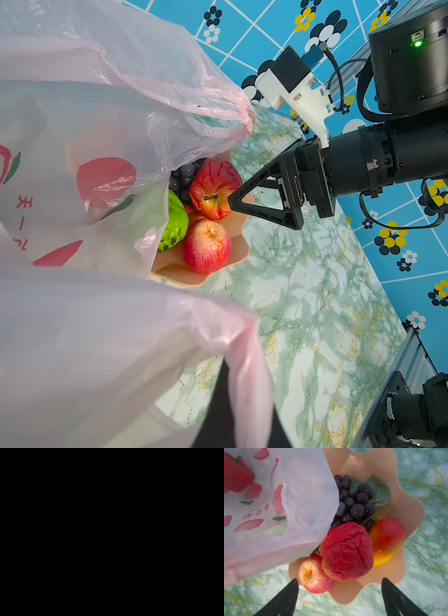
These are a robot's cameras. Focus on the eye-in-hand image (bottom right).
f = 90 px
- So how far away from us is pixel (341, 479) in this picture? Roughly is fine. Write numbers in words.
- Six inches
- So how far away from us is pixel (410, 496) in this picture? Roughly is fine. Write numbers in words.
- Five inches
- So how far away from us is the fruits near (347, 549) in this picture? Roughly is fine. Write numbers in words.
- Four inches
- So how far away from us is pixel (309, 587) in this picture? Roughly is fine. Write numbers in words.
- Six inches
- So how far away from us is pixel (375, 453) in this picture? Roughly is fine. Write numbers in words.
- Six inches
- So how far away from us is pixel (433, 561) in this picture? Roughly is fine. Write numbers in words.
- Seven inches
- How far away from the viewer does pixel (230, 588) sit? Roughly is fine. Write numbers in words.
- Twelve inches
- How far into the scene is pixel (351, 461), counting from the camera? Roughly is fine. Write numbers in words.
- Six inches
